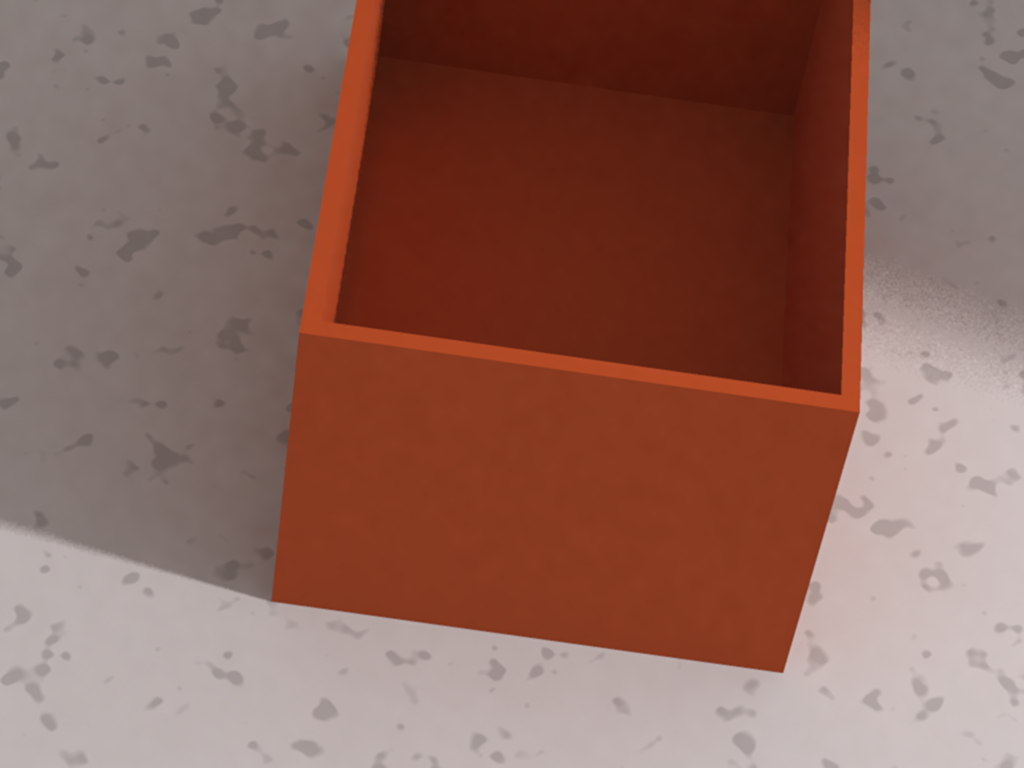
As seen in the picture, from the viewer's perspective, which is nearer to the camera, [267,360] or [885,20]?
[267,360]

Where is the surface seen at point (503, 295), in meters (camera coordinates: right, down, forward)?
(-0.002, -0.019, 0.750)

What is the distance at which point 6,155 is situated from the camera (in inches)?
30.08

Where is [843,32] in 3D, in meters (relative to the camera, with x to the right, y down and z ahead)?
(0.069, -0.073, 0.718)

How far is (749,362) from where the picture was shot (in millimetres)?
745

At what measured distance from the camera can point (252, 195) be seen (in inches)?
30.11

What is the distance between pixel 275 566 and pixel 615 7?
0.549 feet

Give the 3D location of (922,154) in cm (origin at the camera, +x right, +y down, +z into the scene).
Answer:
(9.5, -5.3, 79.8)

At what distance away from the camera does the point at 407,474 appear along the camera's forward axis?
659 millimetres

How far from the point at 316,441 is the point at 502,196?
13.1 cm

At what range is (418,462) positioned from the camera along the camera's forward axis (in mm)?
656

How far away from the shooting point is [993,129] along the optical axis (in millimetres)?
806

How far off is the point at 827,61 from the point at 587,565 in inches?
5.30

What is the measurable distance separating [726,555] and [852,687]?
0.153 feet

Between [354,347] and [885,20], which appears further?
[885,20]

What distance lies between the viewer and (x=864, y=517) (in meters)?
0.724

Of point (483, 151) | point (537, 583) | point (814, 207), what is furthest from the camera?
point (483, 151)

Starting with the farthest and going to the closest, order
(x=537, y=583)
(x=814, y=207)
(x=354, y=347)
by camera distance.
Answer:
(x=814, y=207)
(x=537, y=583)
(x=354, y=347)

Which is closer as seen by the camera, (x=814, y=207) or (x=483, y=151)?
(x=814, y=207)

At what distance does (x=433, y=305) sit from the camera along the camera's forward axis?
745 mm

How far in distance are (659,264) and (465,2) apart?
0.248 feet

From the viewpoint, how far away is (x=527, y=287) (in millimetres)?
752

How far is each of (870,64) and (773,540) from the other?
18.8 cm
